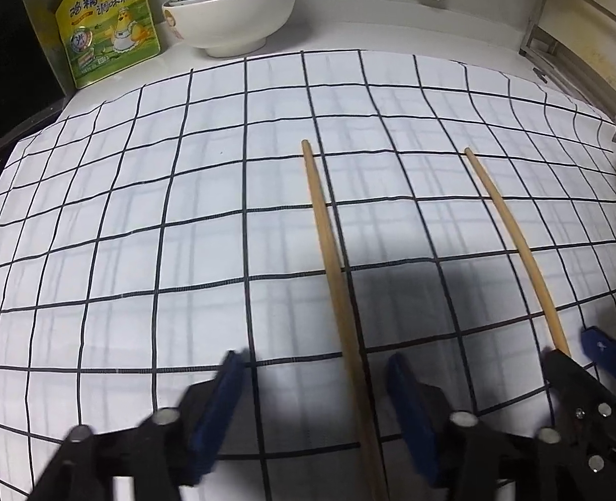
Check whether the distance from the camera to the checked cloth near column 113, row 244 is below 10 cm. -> Nope.
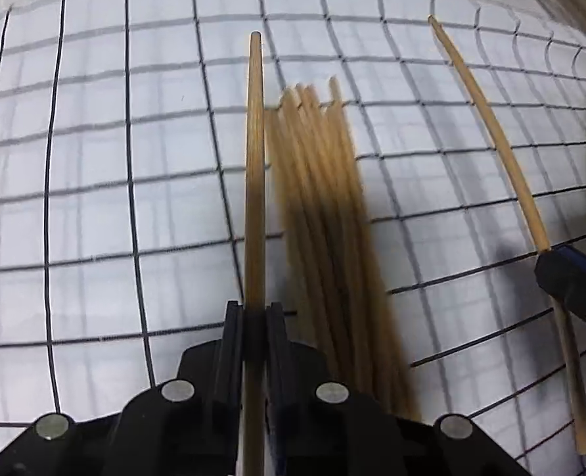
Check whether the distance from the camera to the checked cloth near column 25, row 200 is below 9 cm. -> Nope.
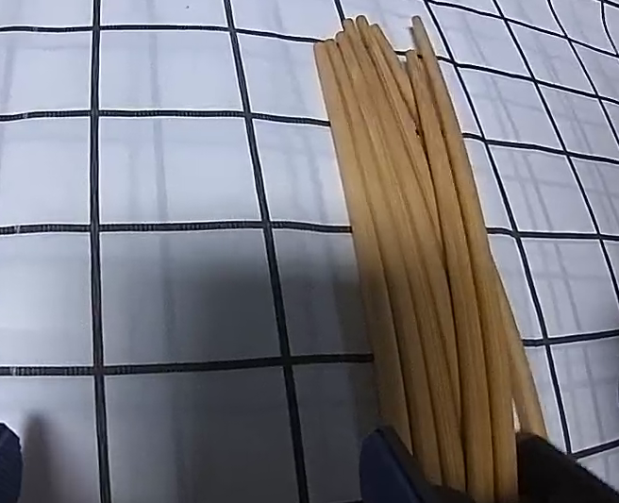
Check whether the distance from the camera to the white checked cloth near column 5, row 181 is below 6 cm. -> Nope.
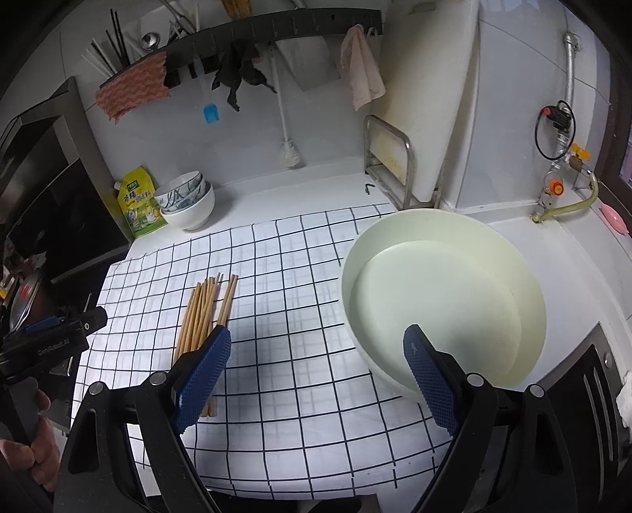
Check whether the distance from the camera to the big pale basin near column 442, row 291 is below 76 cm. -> Yep.
